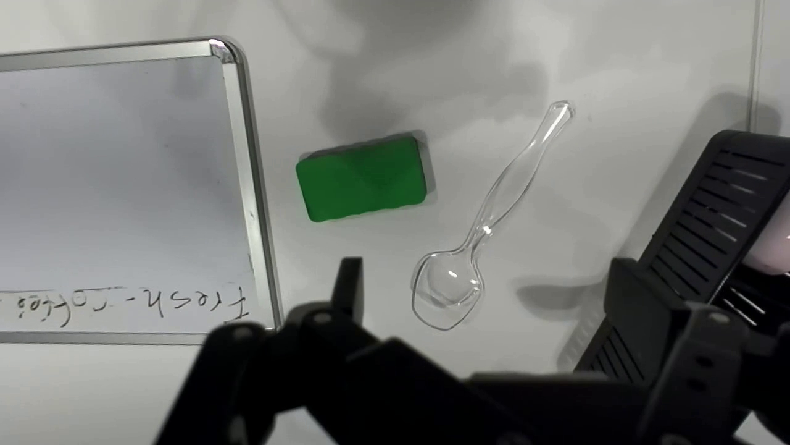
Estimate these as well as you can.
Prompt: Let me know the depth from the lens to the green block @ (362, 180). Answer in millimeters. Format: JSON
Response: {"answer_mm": 377}

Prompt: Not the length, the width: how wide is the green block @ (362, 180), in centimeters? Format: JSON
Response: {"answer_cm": 5.9}

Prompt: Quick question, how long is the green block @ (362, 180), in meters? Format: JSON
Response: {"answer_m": 0.113}

